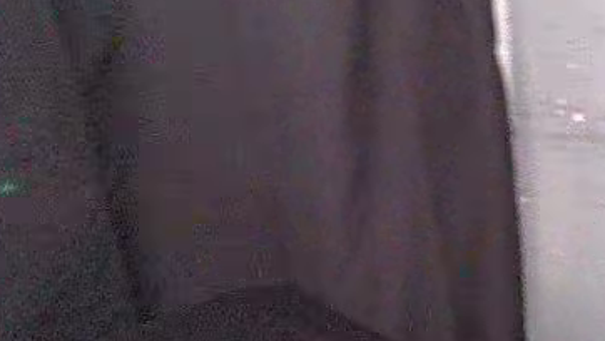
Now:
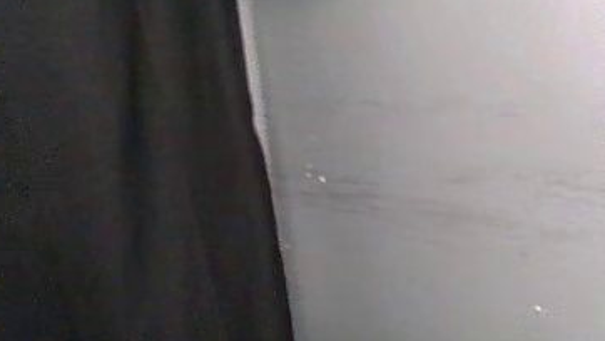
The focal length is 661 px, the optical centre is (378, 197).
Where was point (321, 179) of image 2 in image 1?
[577, 117]
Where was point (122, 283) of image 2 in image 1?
[342, 226]
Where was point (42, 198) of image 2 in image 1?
[265, 125]
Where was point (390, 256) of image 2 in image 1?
out of view
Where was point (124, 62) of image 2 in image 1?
out of view
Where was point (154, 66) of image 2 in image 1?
out of view
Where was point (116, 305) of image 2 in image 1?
[334, 249]
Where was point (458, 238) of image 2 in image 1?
out of view
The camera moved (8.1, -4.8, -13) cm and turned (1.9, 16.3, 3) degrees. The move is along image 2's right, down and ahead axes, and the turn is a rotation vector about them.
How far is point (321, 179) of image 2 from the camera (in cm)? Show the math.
Match in image 1: (577, 117)
Lens distortion: small
Without the rotation = (577, 117) rotated by (-1.9, -16.3, -3) degrees = (379, 137)
Disparity in x = 379 − 321 = 58 px
Pixels from centre = 379 − 378 = 1 px
Depth = (focal length × move right − pixels from centre × move ahead) ÷ disparity = (661 × 8.1 − 1 × (-13)) ÷ 58 = (5354.1 − (-13)) ÷ 58 = 5367.1 ÷ 58 = 92.5 cm
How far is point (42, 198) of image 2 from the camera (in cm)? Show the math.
Match in image 1: (265, 125)
Lens distortion: small
Without the rotation = (265, 125) rotated by (-1.9, -16.3, -3) degrees = (53, 153)
Disparity in y = 153 − 198 = -45 px
Pixels from centre = 153 − 197 = -44 px
Depth = (focal length × move down − pixels from centre × move ahead) ÷ disparity = (661 × (-4.8) − (-44) × (-13)) ÷ (-45) = (-3172.8 − 572) ÷ (-45) = -3744.8 ÷ (-45) = 83.2 cm
